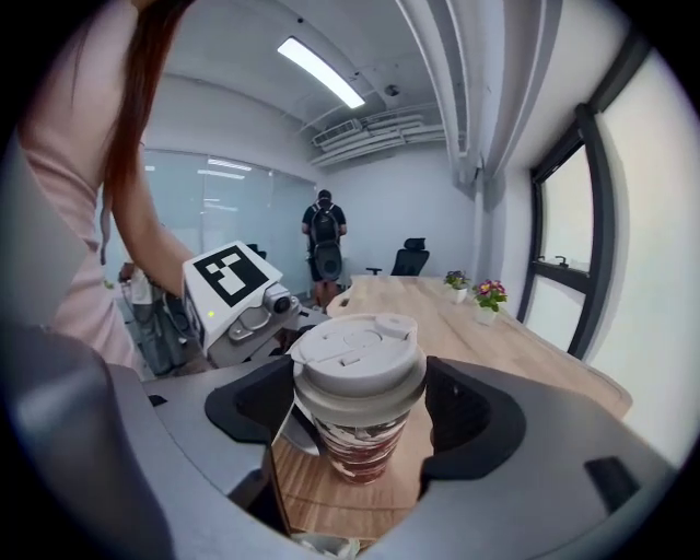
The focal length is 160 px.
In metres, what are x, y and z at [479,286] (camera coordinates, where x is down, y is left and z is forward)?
(0.026, -0.431, 0.505)

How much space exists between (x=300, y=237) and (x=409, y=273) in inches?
99.32

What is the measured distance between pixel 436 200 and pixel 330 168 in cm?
260.1

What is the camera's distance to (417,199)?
2695mm

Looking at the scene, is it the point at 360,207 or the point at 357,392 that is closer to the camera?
the point at 357,392

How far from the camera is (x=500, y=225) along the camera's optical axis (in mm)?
1411

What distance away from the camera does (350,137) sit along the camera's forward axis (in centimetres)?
246.8

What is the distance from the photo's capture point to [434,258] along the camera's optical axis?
8.871 ft

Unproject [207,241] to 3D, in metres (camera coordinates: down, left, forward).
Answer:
(-0.565, 2.252, 1.959)

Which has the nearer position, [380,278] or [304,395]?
[304,395]

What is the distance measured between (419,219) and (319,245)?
1850 millimetres

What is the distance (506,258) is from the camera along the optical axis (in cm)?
124.4

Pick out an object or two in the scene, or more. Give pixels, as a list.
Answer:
- lid (357, 348)
- travel cup (357, 446)

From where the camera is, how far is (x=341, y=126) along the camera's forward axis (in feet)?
7.467

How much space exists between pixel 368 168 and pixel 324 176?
1213mm

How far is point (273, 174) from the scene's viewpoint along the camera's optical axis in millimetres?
2679

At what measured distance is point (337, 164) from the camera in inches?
135.37

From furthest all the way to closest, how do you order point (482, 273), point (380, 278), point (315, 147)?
point (315, 147) → point (482, 273) → point (380, 278)
